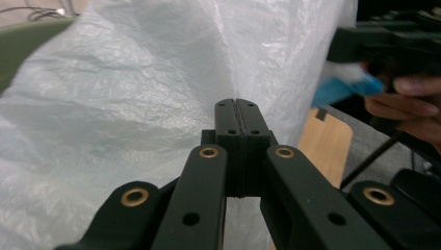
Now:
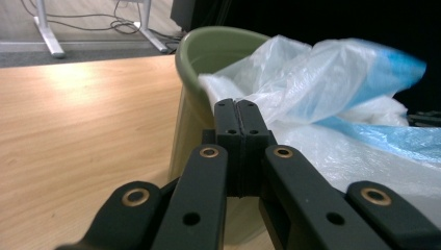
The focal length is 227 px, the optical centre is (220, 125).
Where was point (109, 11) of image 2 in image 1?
[22, 3]
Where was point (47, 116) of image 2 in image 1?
out of view
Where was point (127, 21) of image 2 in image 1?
[47, 10]
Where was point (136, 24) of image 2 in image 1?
[60, 11]
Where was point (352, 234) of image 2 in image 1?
on the gripper
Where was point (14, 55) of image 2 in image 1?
out of view
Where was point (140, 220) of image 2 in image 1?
on the gripper
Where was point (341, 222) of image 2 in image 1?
on the gripper
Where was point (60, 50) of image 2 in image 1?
out of view
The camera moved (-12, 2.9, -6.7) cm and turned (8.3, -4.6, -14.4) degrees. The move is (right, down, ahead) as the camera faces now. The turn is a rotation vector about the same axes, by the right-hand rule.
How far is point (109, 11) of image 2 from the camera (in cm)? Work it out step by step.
Same point in image 1: (22, 3)
Lens distortion: small
Without the rotation = (22, 3) rotated by (-8.3, 4.6, 14.4) degrees = (92, 11)
Disparity in x = 92 − 109 = -17 px
Pixels from centre = 92 − 220 = -128 px
Depth = (focal length × move right − pixels from centre × move ahead) / disparity = (227 × (-12) − (-128) × (-6.7)) / (-17) = (-2724 − 857.6) / (-17) = -3581.6 / (-17) = 210.7 cm
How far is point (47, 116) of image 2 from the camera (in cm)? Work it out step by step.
Same point in image 1: out of view, so can't triangulate
Depth by eye ≈ 33.2 cm
